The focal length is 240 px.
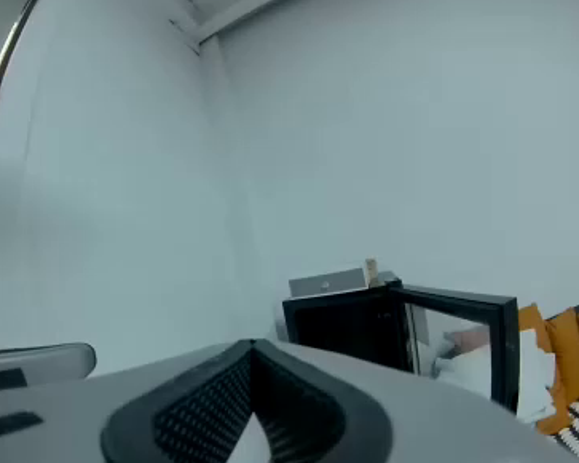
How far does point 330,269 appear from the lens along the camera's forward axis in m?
1.077

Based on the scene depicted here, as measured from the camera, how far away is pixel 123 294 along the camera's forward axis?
0.579m

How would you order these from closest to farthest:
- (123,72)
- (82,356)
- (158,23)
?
1. (82,356)
2. (123,72)
3. (158,23)

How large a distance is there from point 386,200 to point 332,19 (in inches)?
43.36

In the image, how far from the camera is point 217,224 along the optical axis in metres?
1.112

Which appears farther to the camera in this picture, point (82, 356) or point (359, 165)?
point (359, 165)

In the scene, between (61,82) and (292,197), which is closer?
(61,82)

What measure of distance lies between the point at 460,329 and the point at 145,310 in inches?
32.17

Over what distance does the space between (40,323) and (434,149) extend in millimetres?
1454

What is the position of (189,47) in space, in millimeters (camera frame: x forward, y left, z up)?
(1305, 649, 1271)

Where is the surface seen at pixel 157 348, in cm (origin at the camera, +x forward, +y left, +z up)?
(62.9, 39.9, -36.8)

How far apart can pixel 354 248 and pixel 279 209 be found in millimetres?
395

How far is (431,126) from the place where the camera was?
0.977 meters

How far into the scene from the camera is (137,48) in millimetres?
845

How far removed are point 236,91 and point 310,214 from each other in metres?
0.881

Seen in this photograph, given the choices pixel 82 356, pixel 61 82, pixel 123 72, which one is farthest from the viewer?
pixel 123 72

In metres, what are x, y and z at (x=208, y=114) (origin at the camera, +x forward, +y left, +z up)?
(1.299, 0.474, 0.710)

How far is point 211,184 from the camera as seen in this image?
1.150 meters

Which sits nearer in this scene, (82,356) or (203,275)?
(82,356)

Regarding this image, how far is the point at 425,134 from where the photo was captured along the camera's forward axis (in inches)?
38.75

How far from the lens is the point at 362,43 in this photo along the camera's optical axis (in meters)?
1.083

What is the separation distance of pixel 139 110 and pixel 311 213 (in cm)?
87.9

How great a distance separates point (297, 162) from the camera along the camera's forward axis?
1.161 meters
